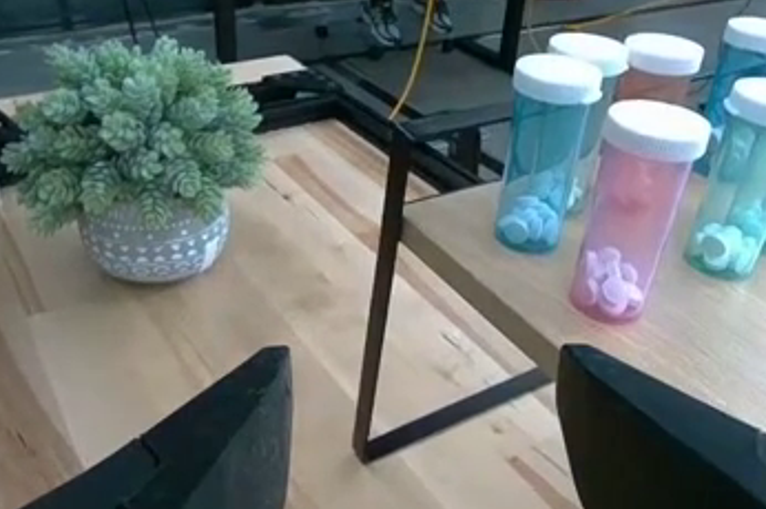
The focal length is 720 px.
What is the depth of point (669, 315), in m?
0.22
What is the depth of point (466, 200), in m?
0.27
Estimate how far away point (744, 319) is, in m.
0.22
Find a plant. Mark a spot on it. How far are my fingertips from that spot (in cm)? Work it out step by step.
Where the fingertips would meet: at (439, 373), depth ≈ 10.9 cm
Plant: at (140, 136), depth ≈ 38.6 cm
Forward = object depth - fingertip depth = 38.6 - 10.9 = 27.7 cm
Right of the fingertips ≈ -13.4 cm
Down from the fingertips ≈ -8.0 cm
Total distance = √(forward² + right² + down²) = √(27.7² + (-13.4)² + (-8.0)²) = 31.8 cm
